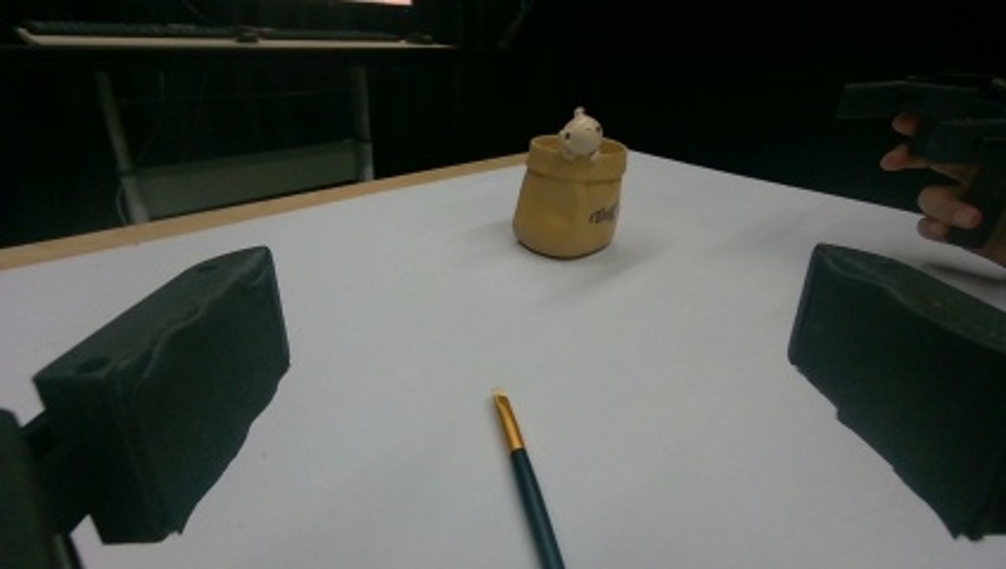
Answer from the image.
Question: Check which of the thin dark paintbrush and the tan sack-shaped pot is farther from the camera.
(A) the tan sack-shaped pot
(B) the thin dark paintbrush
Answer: A

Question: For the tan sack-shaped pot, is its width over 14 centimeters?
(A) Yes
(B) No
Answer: B

